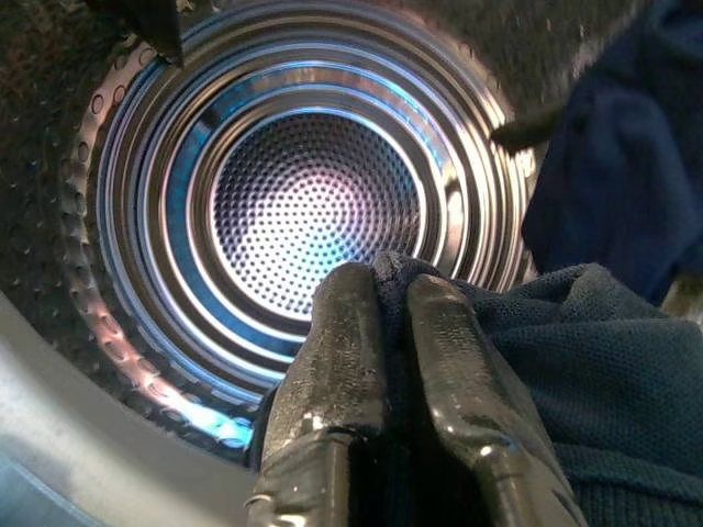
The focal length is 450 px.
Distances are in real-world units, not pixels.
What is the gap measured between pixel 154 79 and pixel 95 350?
323 millimetres

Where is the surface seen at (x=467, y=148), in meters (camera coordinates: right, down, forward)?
(0.155, -0.156, 0.618)

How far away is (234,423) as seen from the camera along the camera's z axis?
1.631ft

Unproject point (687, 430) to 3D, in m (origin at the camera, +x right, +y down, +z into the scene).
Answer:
(0.054, 0.027, 0.072)

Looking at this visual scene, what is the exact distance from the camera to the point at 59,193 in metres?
0.464

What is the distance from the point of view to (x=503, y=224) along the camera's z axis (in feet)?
1.967

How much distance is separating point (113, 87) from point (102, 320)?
10.30 inches

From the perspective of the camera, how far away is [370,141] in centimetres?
64.1

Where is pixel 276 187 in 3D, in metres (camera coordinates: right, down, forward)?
(-0.111, -0.105, 0.632)

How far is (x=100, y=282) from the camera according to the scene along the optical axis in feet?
1.631

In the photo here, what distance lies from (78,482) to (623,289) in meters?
0.149

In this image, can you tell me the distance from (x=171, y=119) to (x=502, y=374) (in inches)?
23.87

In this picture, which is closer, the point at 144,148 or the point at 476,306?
the point at 476,306

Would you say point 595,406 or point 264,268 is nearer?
point 595,406

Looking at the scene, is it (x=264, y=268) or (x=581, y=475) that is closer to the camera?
(x=581, y=475)

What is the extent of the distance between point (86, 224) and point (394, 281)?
1.680 ft

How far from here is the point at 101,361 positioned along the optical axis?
462 mm

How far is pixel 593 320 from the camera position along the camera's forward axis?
0.288 feet

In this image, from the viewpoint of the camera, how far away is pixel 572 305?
0.091 m

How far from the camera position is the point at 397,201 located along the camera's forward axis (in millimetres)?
644

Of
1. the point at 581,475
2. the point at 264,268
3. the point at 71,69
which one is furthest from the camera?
the point at 264,268

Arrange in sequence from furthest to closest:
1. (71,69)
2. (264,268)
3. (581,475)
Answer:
1. (264,268)
2. (71,69)
3. (581,475)

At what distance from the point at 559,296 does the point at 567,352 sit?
0.019m
